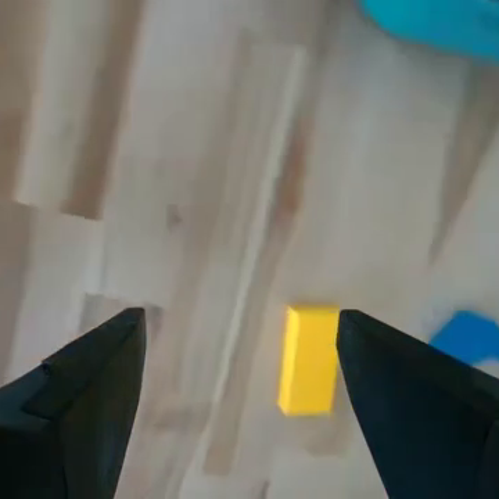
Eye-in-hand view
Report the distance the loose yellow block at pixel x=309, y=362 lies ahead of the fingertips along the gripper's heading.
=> The gripper's remaining advance to be level with the loose yellow block at pixel x=309, y=362 is 4.8 inches.
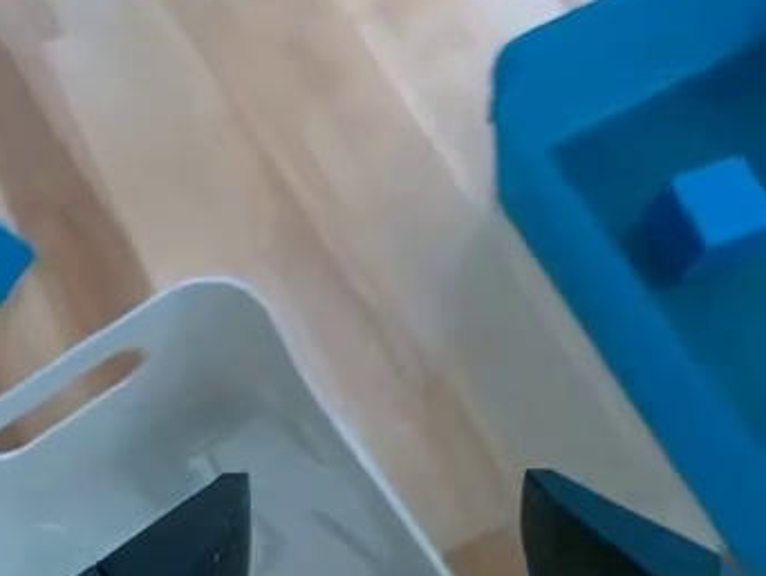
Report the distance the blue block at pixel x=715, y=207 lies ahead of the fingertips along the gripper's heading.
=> The gripper's remaining advance to be level with the blue block at pixel x=715, y=207 is 6.8 inches.
